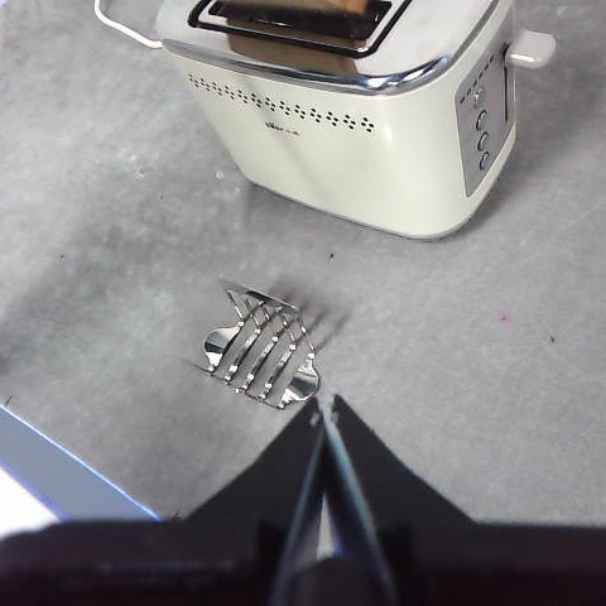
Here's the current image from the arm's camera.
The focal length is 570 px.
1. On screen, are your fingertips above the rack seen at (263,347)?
no
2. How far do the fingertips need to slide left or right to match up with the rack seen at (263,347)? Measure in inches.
left: 2 in
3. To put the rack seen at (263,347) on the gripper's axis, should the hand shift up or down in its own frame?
down
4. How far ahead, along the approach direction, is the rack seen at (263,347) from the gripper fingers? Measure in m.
0.33 m
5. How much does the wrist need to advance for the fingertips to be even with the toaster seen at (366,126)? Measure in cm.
28 cm
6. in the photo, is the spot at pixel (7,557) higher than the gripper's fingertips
no
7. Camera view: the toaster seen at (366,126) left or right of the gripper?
right
